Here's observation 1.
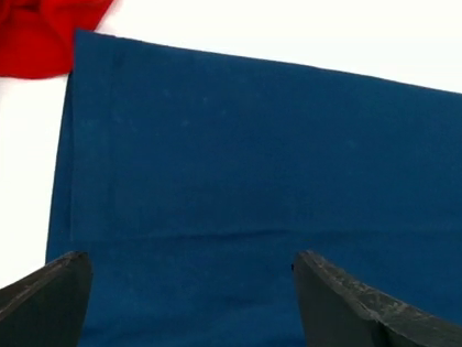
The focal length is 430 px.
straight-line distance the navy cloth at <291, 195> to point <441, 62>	14 centimeters.
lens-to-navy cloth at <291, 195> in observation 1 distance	30 centimeters.
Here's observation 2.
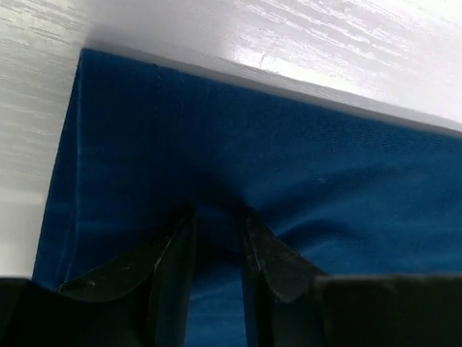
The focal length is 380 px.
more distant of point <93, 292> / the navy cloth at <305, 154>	The navy cloth at <305, 154>.
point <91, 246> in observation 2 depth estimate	14 centimeters.
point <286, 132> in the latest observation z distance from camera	13 centimeters.
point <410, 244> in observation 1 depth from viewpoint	31 centimeters.
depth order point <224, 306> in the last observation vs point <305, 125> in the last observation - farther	Point <224, 306> in the last observation.
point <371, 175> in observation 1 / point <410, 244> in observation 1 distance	6 centimeters.
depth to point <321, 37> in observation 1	30 centimeters.
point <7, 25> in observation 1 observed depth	27 centimeters.
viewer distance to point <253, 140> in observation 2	13 centimeters.
